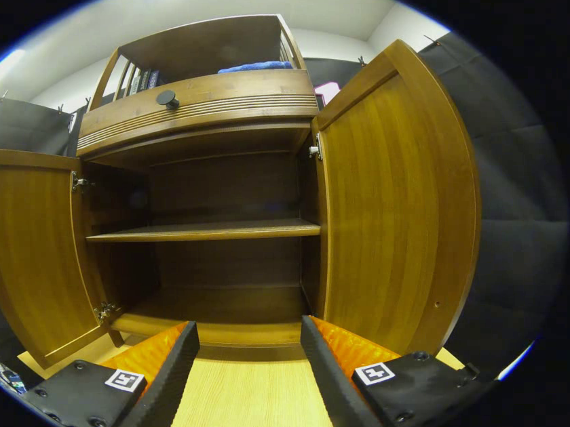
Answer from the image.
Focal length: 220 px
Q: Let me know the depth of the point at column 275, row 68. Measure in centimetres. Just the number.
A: 40.0
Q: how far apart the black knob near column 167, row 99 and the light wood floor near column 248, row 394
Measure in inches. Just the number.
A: 28.2
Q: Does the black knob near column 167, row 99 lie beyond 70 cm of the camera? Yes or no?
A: No
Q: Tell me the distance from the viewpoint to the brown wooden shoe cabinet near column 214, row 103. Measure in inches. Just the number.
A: 14.5
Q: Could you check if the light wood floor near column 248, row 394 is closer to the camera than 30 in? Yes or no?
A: Yes
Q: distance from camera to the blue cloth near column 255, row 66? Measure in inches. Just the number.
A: 15.9
